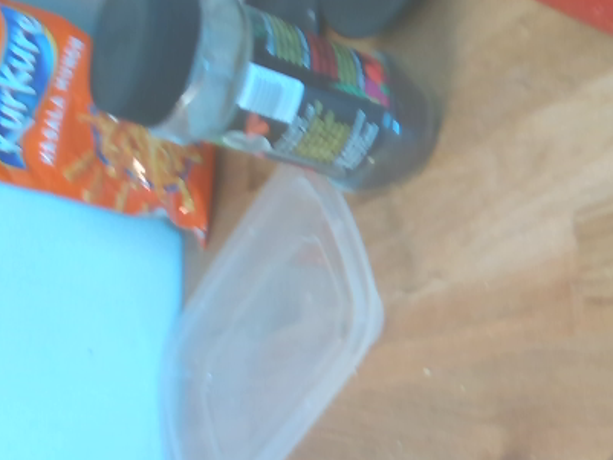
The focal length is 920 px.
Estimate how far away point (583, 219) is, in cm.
35.6
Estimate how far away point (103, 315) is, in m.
0.612
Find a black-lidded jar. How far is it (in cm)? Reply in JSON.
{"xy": [191, 64], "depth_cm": 35.1}
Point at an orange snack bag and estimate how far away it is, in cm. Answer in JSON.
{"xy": [3, 110], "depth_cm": 57.5}
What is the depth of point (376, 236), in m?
0.456
